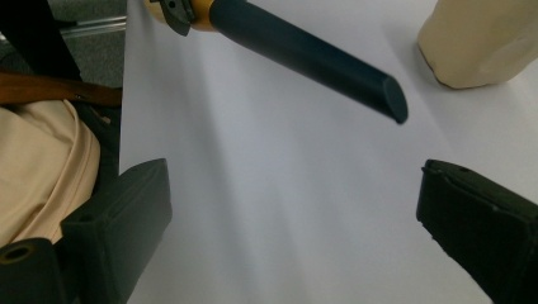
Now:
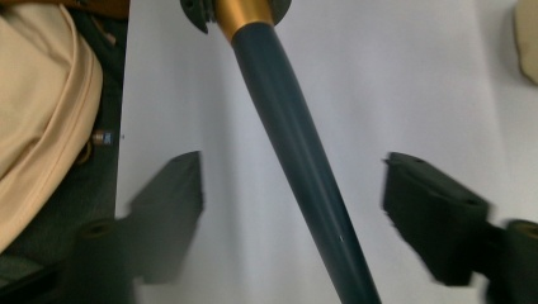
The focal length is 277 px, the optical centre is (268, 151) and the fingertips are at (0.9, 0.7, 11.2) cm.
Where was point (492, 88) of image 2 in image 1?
[422, 97]
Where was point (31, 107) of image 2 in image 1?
[37, 178]
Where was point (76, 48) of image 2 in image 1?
[78, 128]
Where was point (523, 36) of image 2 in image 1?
[429, 57]
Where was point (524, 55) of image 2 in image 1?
[436, 70]
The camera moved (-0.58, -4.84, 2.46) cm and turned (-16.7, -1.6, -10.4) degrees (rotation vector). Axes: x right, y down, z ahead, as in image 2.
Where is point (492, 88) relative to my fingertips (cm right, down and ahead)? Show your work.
In image 1: (422, 97)
Lens distortion: small
Without the rotation = (422, 97) rotated by (16.7, 1.6, 10.4) degrees = (463, 39)
Shift in y = 39 - 88 = -49 px
Pixels from centre = 39 - 151 = -112 px
Depth = (focal length · move down - pixels from centre · move ahead) / shift = (277 · (-4.84) - (-112) · 2.46) / (-49) = (-1340.68 - (-275.52)) / (-49) = -1065.16 / (-49) = 21.7 cm
Right of the camera ≈ 17.8 cm
Down from the camera ≈ -5.0 cm
Offset = (right, down, depth) - fingertips = (17.8, -5.0, 21.7) - (0.9, 0.7, 11.2) = (16.9, -5.7, 10.5) cm
Would closing now pinch that exact spot? no
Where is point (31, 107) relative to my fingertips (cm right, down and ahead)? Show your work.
In image 1: (37, 178)
Lens distortion: small
Without the rotation = (37, 178) rotated by (16.7, 1.6, 10.4) degrees = (48, 55)
Shift in y = 55 - 107 = -52 px
Pixels from centre = 55 - 151 = -96 px
Depth = (focal length · move down - pixels from centre · move ahead) / shift = (277 · (-4.84) - (-96) · 2.46) / (-52) = (-1340.68 - (-236.16)) / (-52) = -1104.52 / (-52) = 21.2 cm
Right of the camera ≈ -18.4 cm
Down from the camera ≈ -3.5 cm
Offset = (right, down, depth) - fingertips = (-18.4, -3.5, 21.2) - (0.9, 0.7, 11.2) = (-19.3, -4.2, 10.0) cm
Would closing now pinch that exact spot? no
